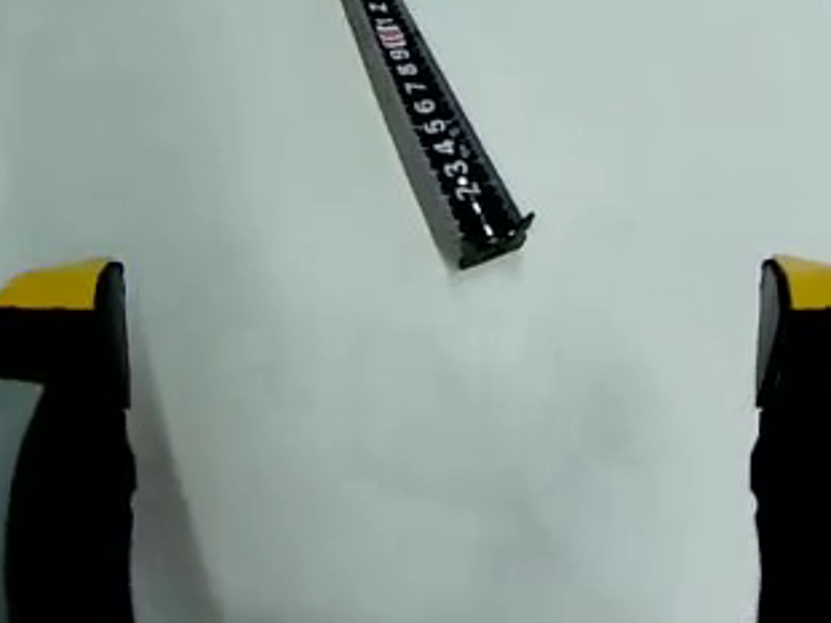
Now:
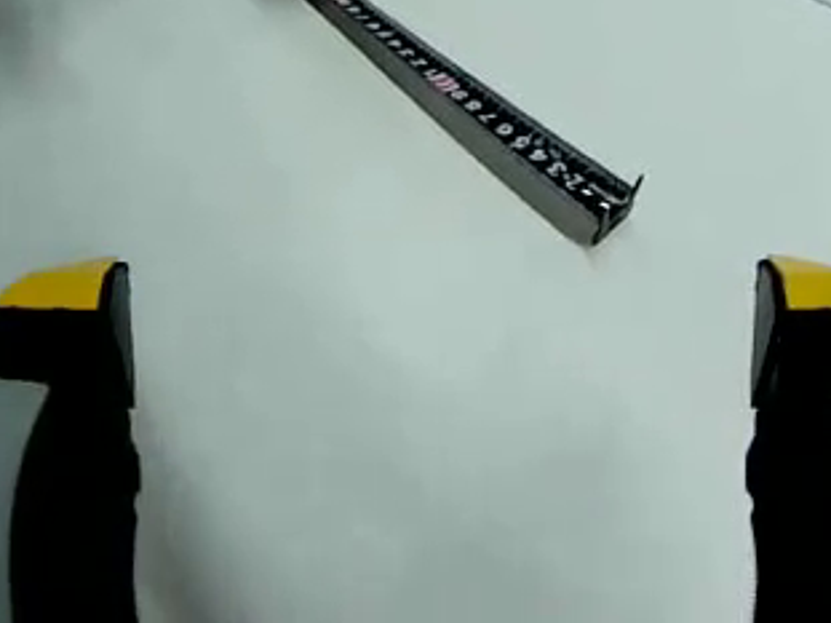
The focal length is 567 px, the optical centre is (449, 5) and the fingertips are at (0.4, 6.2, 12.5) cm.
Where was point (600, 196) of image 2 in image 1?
[485, 218]
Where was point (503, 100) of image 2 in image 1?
[440, 72]
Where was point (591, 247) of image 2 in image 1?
[459, 271]
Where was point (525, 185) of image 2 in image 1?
[418, 178]
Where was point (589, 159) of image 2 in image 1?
[493, 170]
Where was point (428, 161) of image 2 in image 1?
[351, 117]
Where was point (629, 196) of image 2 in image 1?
[519, 229]
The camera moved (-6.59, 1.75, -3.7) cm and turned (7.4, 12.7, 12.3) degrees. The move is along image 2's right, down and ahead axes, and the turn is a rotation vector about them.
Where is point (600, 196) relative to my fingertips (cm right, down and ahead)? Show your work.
Same point in image 1: (485, 218)
Lens distortion: small
Corrected for the turn = (485, 218) rotated by (-7.4, -12.7, -12.3) degrees = (414, 307)
Disparity in x = 414 - 600 = -186 px
Pixels from centre = 414 - 449 = -35 px
Depth = (focal length * move right - pixels from centre * move ahead) / disparity = (567 * (-6.59) - (-35) * (-3.7)) / (-186) = (-3736.53 - 129.5) / (-186) = -3866.03 / (-186) = 20.8 cm
Right of the camera ~ 5.9 cm
Down from the camera ~ 7.5 cm
Offset = (right, down, depth) - fingertips = (5.9, 7.5, 20.8) - (0.4, 6.2, 12.5) = (5.5, 1.3, 8.3) cm
Between the fingers? no
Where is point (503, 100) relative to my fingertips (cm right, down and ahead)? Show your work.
Same point in image 1: (440, 72)
Lens distortion: small
Corrected for the turn = (440, 72) rotated by (-7.4, -12.7, -12.3) degrees = (334, 165)
Disparity in x = 334 - 503 = -169 px
Pixels from centre = 334 - 449 = -115 px
Depth = (focal length * move right - pixels from centre * move ahead) / disparity = (567 * (-6.59) - (-115) * (-3.7)) / (-169) = (-3736.53 - 425.5) / (-169) = -4162.03 / (-169) = 24.6 cm
Right of the camera = (x - centre x) * depth / focal length = (503 - 449) * 24.6 / 567 = 2.3 cm
Down from the camera = (y - centre y) * depth / focal length = (100 - 5) * 24.6 / 567 = 4.1 cm
Offset = (right, down, depth) - fingertips = (2.3, 4.1, 24.6) - (0.4, 6.2, 12.5) = (1.9, -2.1, 12.1) cm
Between the fingers? no
